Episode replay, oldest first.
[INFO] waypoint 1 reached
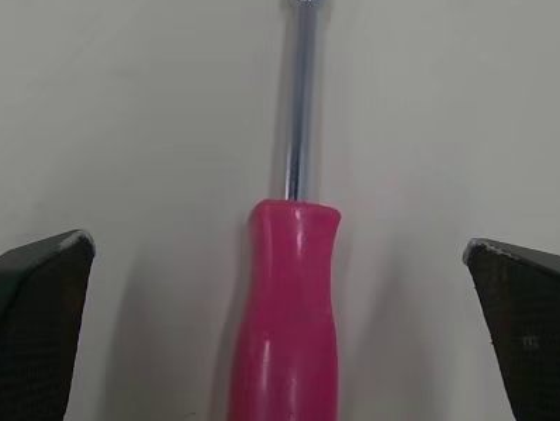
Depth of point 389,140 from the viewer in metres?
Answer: about 0.136 metres
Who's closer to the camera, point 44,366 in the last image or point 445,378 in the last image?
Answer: point 44,366 in the last image
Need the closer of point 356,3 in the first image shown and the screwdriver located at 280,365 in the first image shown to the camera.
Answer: the screwdriver located at 280,365 in the first image shown
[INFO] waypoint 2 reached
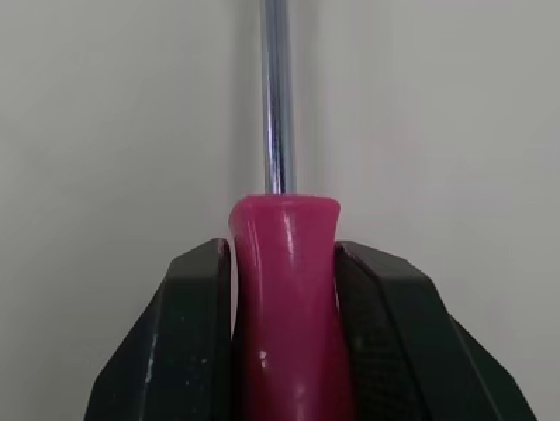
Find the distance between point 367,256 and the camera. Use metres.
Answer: about 0.086 metres
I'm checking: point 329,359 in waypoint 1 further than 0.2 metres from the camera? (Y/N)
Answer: N
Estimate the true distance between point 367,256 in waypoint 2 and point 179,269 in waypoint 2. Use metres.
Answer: about 0.029 metres
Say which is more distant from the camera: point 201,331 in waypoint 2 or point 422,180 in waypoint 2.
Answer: point 422,180 in waypoint 2
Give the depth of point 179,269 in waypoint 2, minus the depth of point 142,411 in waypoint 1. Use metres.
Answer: -0.030 metres
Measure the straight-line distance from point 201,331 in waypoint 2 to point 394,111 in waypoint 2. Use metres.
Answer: about 0.081 metres
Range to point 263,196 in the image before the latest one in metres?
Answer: about 0.126 metres
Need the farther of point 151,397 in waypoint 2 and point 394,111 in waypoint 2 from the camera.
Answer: point 394,111 in waypoint 2
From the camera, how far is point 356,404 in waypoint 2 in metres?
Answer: about 0.079 metres
